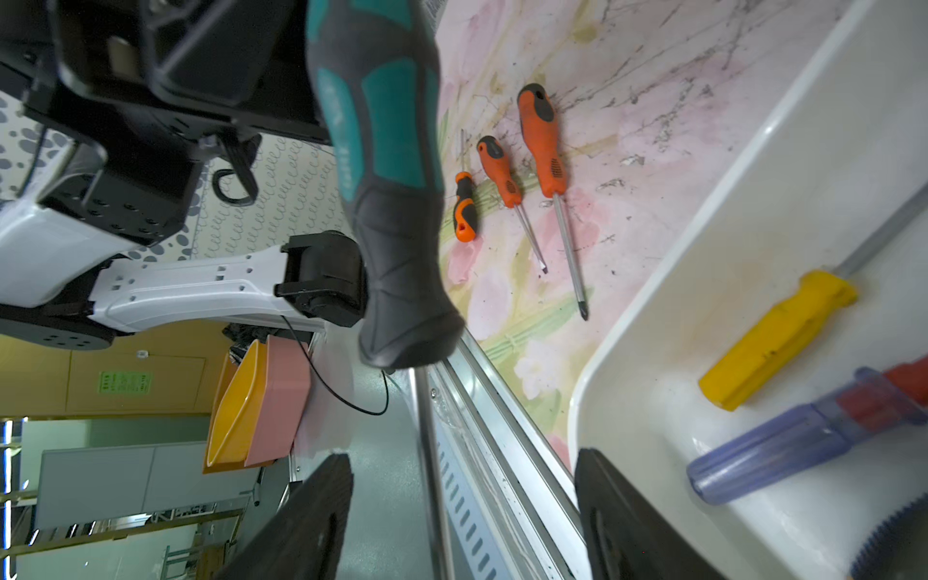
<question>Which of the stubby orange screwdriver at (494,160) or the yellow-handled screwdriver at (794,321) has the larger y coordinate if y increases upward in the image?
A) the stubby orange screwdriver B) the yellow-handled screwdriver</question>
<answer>A)</answer>
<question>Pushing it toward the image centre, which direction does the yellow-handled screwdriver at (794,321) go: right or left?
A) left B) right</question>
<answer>A)</answer>
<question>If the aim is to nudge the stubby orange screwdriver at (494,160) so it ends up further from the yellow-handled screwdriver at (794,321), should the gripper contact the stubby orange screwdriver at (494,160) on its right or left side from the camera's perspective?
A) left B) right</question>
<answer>B)</answer>
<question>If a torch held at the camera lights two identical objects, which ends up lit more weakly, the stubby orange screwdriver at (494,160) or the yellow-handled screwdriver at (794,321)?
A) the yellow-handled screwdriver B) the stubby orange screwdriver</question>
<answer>B)</answer>
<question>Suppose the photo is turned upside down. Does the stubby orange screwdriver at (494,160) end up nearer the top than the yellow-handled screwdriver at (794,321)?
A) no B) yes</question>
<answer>A)</answer>
